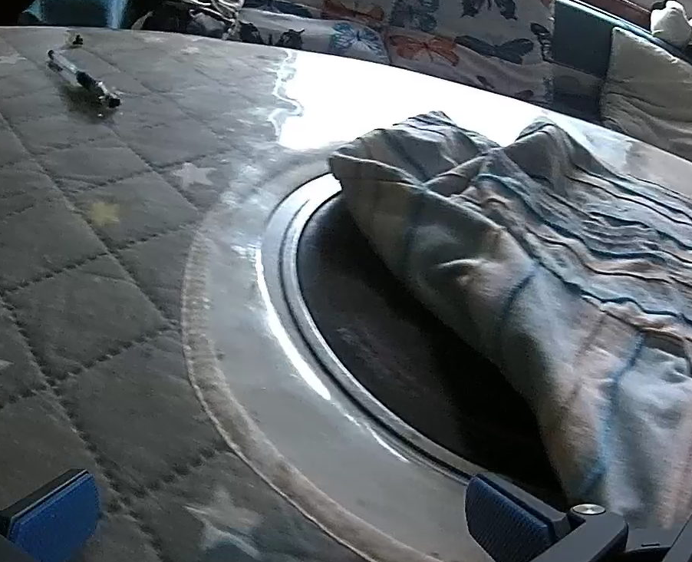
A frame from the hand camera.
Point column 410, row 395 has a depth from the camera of 21.7 cm.
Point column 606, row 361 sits 24.1 cm from the camera.
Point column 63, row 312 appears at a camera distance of 20.6 cm.
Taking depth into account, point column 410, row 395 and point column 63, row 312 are 14.1 cm apart.
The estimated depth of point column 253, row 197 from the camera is 30.0 cm.
